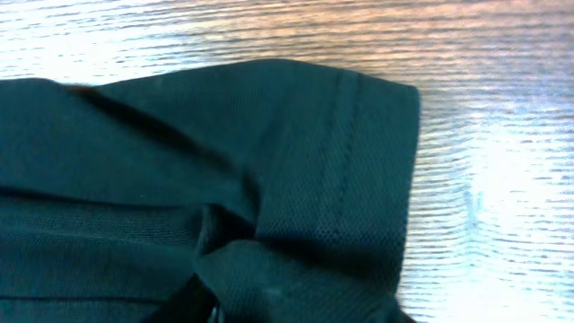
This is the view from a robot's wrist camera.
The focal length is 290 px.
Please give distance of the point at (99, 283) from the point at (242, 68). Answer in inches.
around 3.8in

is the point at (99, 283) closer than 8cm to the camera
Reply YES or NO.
NO

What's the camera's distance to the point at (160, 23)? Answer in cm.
around 9.7cm

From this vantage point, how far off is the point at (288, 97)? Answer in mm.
around 83mm

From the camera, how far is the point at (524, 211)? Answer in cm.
around 8.8cm

